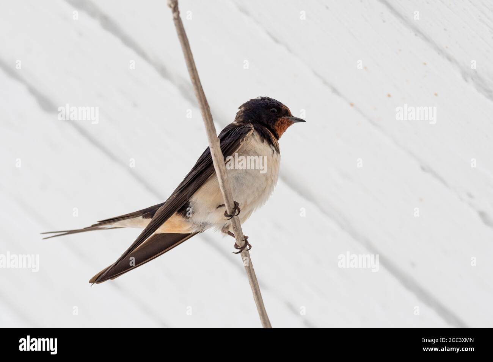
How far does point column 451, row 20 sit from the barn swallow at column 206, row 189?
23.1 cm
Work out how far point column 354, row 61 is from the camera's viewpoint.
52.8 cm
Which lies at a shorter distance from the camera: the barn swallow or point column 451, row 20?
The barn swallow
